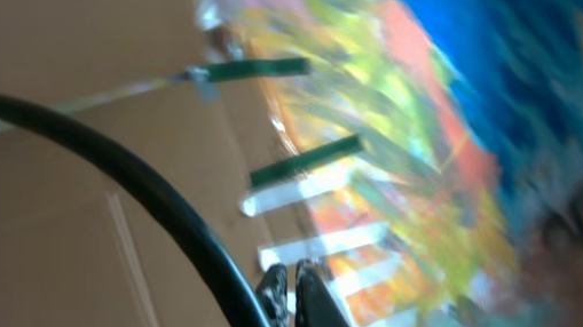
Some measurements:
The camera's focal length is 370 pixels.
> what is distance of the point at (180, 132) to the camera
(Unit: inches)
The camera is 28.7in from the point at (180, 132).
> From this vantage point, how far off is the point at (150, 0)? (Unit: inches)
It's 23.2in away.
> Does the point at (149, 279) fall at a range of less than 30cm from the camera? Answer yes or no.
No
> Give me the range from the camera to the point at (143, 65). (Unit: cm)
Depth: 74.1cm.
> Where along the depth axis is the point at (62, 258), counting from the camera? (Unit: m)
Depth: 0.733m.
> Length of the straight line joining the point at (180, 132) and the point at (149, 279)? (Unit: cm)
The distance is about 28.2cm.
